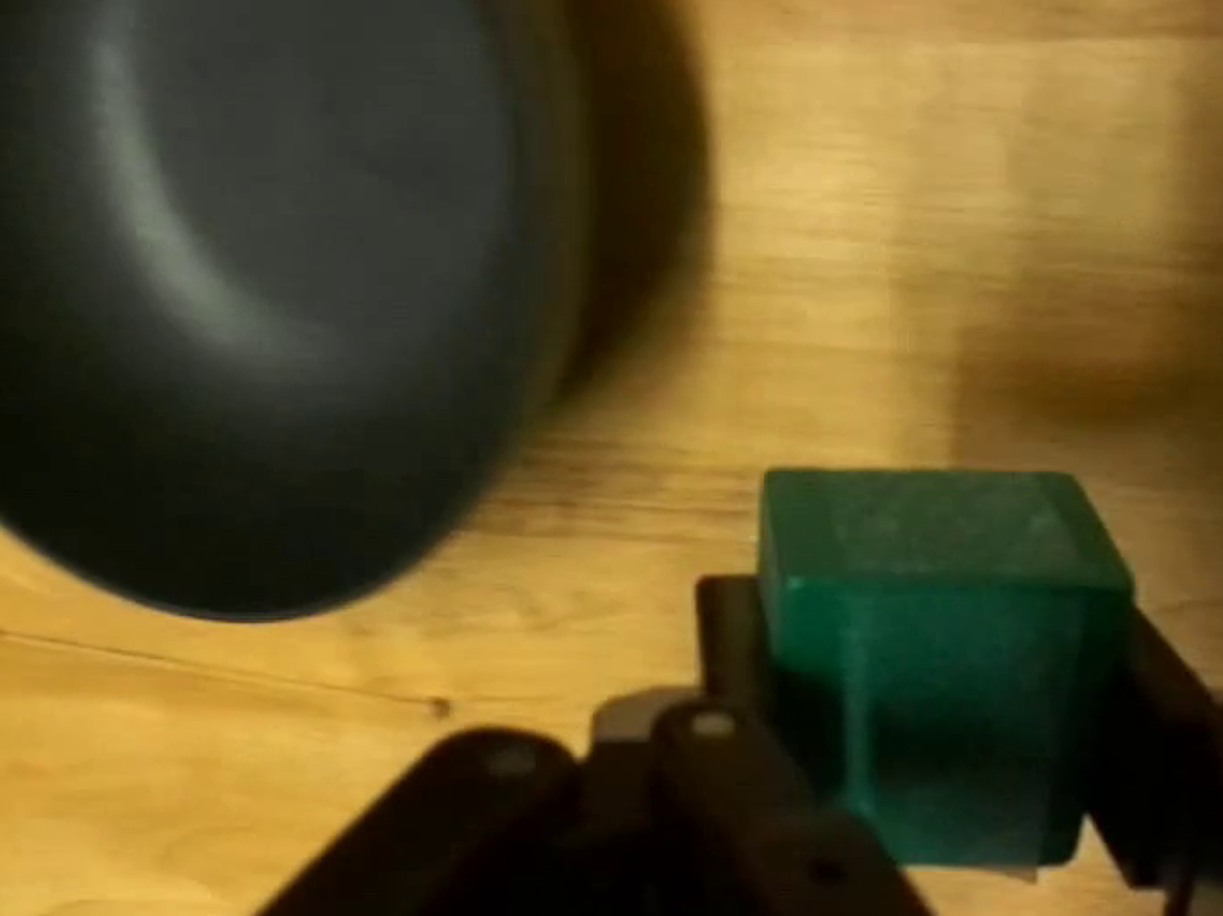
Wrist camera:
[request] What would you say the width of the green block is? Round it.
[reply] The width of the green block is 4 centimetres.
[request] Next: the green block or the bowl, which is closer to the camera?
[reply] When the green block and the bowl are compared by distance to the camera, the closer is the green block.
